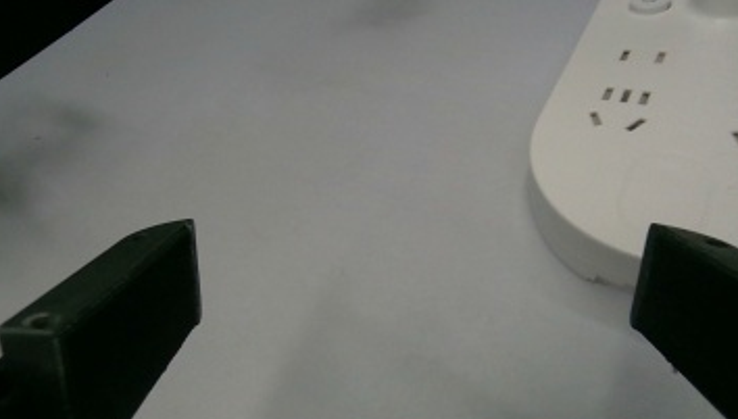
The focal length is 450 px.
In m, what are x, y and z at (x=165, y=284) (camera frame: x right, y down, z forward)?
(-0.035, 0.013, 0.079)

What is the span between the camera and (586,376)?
0.476 ft

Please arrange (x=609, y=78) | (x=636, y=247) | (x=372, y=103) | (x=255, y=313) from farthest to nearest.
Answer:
(x=372, y=103) → (x=255, y=313) → (x=609, y=78) → (x=636, y=247)

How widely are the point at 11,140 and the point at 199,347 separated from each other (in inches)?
13.11

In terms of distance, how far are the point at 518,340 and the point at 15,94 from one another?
541mm

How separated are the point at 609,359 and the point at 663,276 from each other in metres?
0.07

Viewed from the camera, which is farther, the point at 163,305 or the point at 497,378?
the point at 497,378

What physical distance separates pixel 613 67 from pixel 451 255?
0.326 feet

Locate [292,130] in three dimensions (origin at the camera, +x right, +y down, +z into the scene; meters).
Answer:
(-0.046, -0.048, 0.273)

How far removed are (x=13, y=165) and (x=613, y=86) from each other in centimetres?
43.1

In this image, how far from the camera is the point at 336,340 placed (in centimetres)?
18.1

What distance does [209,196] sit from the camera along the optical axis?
262 mm

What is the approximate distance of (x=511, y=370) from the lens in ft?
0.51

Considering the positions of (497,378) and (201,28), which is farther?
(201,28)

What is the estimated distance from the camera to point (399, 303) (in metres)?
0.18

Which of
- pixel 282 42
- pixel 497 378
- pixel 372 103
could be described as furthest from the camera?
pixel 282 42

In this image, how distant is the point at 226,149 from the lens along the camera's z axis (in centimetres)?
28.4

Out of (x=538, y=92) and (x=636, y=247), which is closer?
(x=636, y=247)

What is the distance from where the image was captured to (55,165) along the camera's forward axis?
34.4 centimetres

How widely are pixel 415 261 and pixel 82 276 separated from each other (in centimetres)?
13.8

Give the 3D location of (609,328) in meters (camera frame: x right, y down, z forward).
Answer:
(0.080, 0.040, 0.151)

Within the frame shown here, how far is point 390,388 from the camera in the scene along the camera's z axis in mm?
164

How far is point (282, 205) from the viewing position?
0.24m
